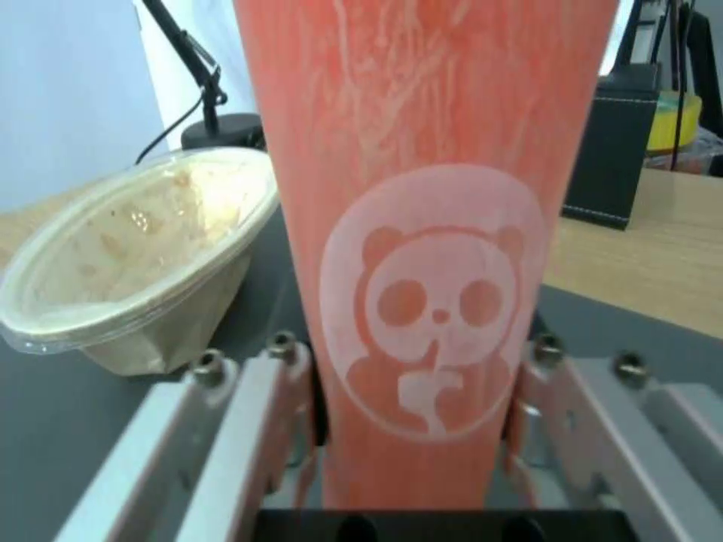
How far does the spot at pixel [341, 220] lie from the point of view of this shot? 60 mm
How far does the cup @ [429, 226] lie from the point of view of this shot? 58 mm
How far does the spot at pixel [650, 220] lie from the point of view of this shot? 346 mm
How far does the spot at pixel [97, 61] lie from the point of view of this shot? 867 mm
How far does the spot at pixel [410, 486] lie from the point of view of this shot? 88 mm
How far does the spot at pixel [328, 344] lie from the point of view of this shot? 76 mm
